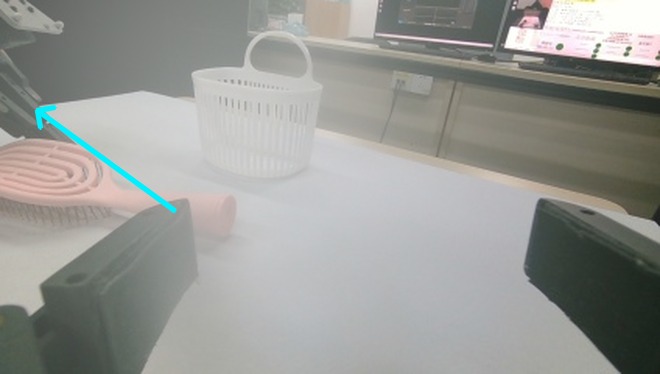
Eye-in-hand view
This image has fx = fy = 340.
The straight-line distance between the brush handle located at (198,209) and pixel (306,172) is 16 centimeters.
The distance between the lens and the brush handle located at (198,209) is 24 centimeters.
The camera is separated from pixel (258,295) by 21 centimeters.
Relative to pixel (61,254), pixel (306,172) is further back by 16 centimeters.
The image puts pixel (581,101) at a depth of 122 centimeters.
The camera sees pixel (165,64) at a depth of 127 centimeters.
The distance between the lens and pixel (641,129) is 118 centimeters.
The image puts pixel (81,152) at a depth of 29 centimeters.
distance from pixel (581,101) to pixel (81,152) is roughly 150 centimeters
